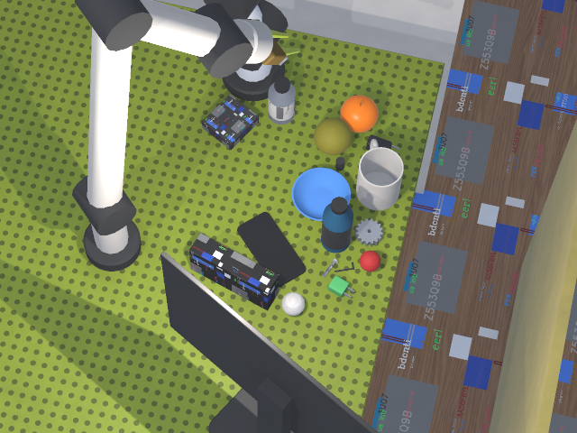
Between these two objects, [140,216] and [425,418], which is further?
[425,418]

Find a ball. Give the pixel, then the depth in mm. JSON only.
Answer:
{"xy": [370, 261], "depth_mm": 2999}

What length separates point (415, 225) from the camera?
4.040 m

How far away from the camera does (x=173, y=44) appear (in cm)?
245.5

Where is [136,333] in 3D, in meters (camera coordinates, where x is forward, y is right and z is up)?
(2.973, -0.278, -0.214)

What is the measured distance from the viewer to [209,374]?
2942mm

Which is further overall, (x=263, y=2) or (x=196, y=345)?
(x=263, y=2)

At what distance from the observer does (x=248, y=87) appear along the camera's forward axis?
3152mm

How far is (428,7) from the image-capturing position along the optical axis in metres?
3.313

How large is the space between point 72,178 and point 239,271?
405 millimetres

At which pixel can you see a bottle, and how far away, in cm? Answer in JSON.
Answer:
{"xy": [336, 225], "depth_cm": 294.3}

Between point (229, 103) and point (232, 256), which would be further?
point (229, 103)

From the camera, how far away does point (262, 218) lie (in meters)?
3.065

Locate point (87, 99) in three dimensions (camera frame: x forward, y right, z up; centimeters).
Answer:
(317.5, -39.4, 22.8)

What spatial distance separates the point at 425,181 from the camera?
404.6 centimetres

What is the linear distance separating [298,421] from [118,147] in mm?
546

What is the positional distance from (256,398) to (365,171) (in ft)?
1.755

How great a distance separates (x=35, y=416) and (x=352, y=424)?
685mm

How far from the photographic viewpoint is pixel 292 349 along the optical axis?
2965mm
